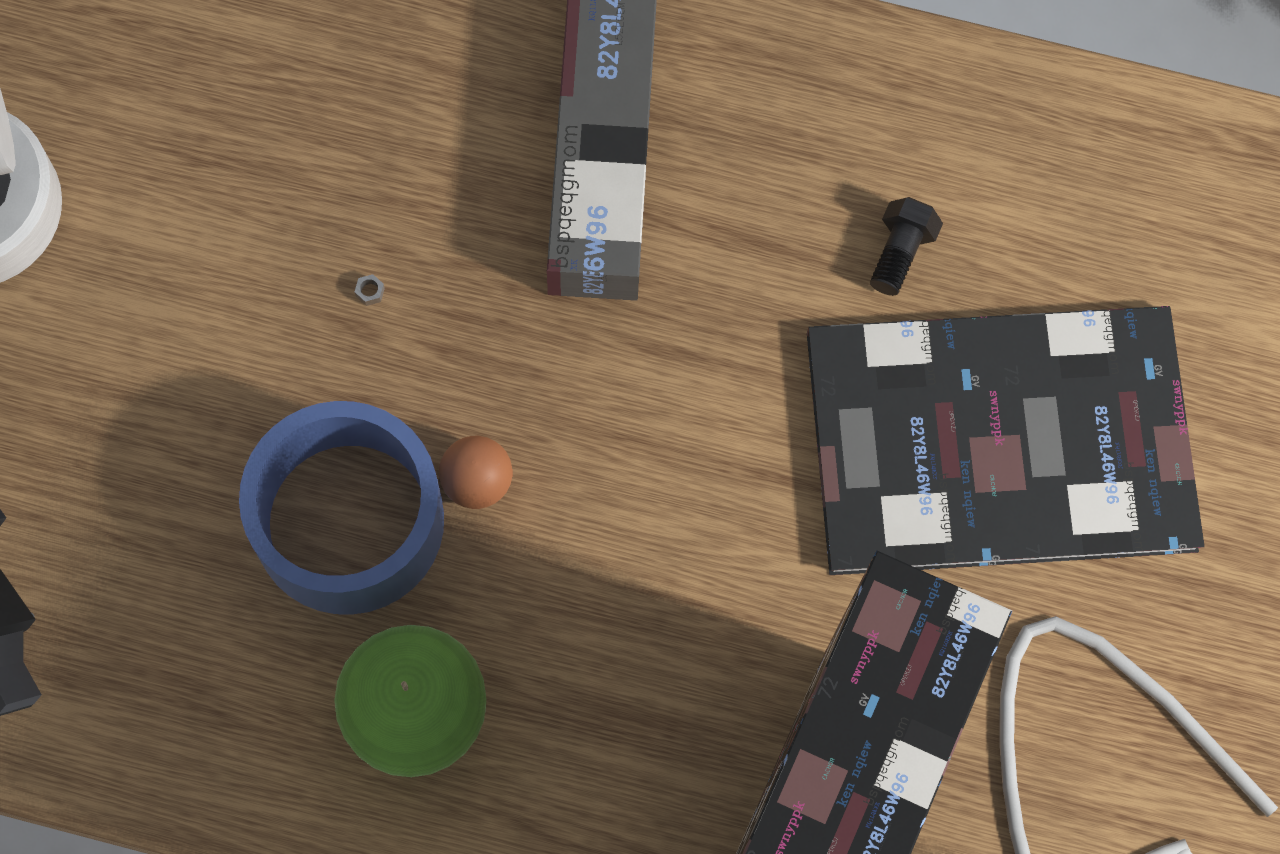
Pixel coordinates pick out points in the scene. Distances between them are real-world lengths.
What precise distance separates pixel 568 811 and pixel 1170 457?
33.6cm

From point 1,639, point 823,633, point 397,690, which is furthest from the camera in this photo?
point 823,633

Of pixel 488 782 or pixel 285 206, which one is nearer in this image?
pixel 488 782

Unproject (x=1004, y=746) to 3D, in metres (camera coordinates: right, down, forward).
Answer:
(0.171, 0.150, 1.080)

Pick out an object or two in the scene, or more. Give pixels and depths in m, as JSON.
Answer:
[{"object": "nut", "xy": [365, 282], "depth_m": 1.143}]

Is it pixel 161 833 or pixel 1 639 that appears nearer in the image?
pixel 1 639

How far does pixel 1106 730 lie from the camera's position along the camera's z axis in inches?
42.92

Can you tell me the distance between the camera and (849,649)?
89.0cm

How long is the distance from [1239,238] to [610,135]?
1.056 ft

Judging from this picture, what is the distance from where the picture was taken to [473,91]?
3.864 feet

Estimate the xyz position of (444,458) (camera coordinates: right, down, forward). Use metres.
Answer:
(-0.093, 0.015, 1.094)

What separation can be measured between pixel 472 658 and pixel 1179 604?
34.1 centimetres

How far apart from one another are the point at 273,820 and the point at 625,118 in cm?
37.8

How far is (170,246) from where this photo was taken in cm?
115.0

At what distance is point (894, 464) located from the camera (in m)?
1.113

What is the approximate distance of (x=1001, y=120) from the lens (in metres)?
1.180

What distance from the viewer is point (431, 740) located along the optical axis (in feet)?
3.368

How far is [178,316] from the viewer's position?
3.738 feet
